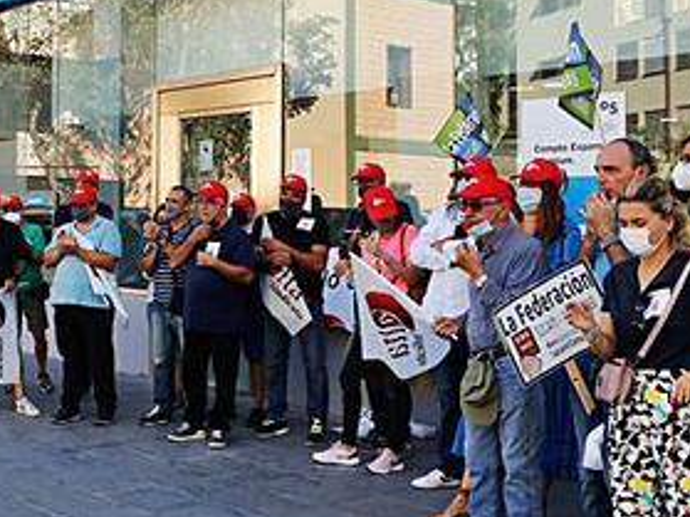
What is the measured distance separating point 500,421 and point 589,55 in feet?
11.9

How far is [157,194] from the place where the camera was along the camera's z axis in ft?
37.3

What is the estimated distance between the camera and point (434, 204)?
29.6ft

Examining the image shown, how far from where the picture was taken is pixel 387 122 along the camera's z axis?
938cm

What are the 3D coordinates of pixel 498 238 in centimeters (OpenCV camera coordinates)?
(70, -10, 565)

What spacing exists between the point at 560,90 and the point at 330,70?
221cm

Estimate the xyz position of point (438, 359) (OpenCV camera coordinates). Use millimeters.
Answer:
(555, 656, 7397)

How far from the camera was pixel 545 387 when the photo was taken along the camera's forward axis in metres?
6.03

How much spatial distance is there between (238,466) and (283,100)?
12.8 ft

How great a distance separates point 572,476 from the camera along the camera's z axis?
7.26 metres

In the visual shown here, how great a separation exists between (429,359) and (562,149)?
1.96m

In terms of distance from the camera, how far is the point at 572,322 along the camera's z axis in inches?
181

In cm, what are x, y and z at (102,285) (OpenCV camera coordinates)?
(-202, 23, 887)

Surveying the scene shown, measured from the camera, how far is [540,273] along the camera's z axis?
5.68 meters

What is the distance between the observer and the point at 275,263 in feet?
27.6

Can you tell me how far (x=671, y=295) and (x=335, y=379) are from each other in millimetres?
5415

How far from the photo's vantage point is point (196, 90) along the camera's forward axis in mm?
10958

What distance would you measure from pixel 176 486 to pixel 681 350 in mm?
3516
